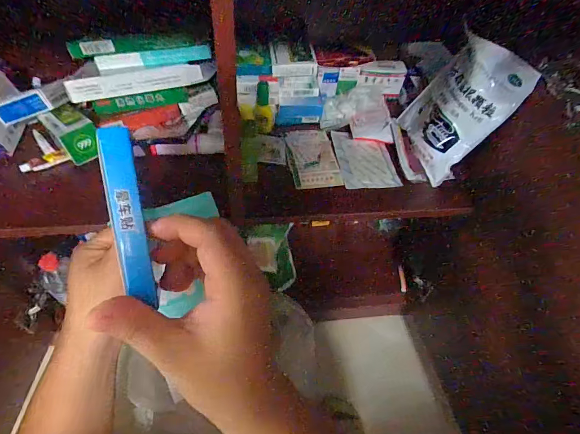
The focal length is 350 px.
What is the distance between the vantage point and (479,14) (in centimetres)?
60.8

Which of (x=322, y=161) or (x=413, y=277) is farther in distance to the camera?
(x=413, y=277)

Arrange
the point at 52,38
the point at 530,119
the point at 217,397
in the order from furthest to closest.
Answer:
the point at 52,38 > the point at 530,119 > the point at 217,397

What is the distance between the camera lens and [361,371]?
1.022m

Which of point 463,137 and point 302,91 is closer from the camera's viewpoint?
point 463,137

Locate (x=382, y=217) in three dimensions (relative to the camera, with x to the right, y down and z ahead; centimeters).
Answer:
(19.8, 0.0, 74.9)

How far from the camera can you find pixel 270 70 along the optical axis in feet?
1.920

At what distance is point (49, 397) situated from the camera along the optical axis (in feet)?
0.830

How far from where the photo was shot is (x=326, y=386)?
0.654 metres

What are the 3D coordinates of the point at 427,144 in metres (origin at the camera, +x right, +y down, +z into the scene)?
(0.243, -0.129, 0.623)

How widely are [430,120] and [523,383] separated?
1.473 feet

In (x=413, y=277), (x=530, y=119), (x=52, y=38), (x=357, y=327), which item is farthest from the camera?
(x=357, y=327)

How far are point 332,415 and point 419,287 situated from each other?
32.4cm

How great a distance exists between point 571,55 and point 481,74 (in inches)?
4.55

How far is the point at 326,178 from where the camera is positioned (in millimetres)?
592

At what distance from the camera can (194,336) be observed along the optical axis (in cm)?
18.8

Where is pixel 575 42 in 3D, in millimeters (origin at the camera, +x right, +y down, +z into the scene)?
(353, -215, 433)

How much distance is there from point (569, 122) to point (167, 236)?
1.538ft

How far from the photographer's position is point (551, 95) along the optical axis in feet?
1.454

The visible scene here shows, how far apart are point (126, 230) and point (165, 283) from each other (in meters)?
0.045

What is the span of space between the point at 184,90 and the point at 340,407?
0.631 metres

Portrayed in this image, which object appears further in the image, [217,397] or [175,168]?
[175,168]

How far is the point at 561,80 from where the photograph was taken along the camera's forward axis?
0.434 metres
